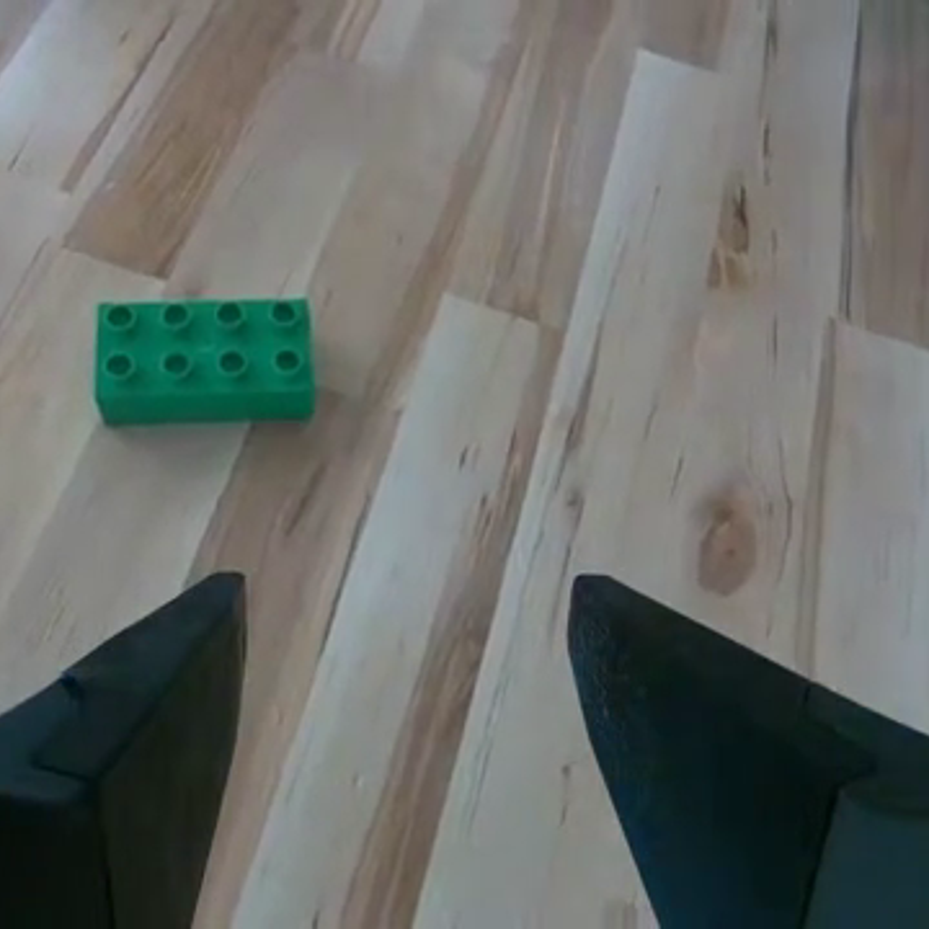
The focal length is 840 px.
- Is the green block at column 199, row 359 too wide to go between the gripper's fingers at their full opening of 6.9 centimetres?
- no
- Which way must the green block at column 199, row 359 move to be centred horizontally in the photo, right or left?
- right
